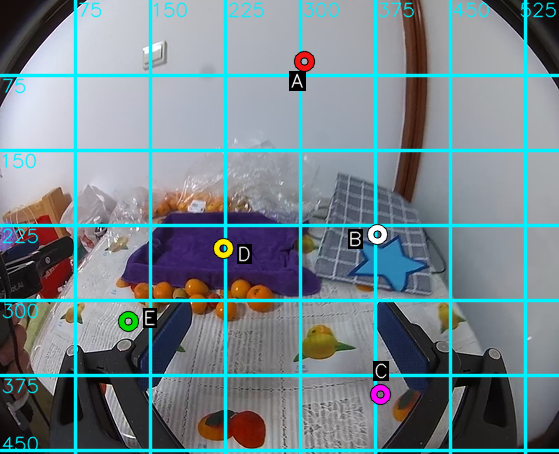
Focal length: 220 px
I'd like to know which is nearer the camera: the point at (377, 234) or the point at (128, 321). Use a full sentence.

Between the point at (377, 234) and the point at (128, 321), the lens is nearest to the point at (128, 321).

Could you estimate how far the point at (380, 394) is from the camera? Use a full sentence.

The point at (380, 394) appears at a camera distance of 8.1 inches.

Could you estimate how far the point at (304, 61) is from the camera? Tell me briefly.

The camera depth at the point at (304, 61) is 17.9 inches.

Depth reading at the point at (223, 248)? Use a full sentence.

In this image, the depth of the point at (223, 248) is roughly 18.0 inches.

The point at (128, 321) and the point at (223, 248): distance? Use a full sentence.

The vector from the point at (128, 321) to the point at (223, 248) has a length of 10.1 inches.

